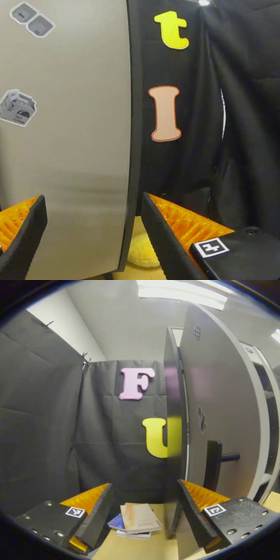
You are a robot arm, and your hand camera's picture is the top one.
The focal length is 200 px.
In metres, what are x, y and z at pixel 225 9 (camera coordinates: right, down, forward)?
(0.552, -0.783, 0.813)

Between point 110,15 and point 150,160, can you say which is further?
point 150,160

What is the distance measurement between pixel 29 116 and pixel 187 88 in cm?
93.7

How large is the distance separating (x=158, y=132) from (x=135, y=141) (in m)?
0.714

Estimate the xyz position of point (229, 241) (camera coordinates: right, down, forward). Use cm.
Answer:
(4.8, 5.7, 7.9)

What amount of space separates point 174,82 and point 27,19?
34.62 inches

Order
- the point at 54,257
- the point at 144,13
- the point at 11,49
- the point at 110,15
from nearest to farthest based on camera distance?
the point at 11,49 < the point at 110,15 < the point at 54,257 < the point at 144,13

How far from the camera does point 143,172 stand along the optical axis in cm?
101.4

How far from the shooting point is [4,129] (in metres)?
0.236

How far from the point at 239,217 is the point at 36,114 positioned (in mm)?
1028

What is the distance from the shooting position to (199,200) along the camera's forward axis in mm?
1068

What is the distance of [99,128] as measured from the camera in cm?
28.1

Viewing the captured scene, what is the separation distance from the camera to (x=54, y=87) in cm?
24.6

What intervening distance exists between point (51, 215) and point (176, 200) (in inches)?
37.68

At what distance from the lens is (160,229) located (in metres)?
0.112

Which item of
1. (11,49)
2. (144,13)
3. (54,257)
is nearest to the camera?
(11,49)

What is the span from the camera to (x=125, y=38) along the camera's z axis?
0.261 metres

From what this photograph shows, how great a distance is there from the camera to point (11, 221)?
0.313 ft

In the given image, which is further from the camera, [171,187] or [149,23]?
[171,187]

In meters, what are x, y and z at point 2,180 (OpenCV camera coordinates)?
(-0.210, 0.081, 0.252)

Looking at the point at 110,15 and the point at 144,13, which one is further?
the point at 144,13

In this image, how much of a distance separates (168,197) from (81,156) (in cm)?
94.5

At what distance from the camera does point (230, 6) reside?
30.40 inches
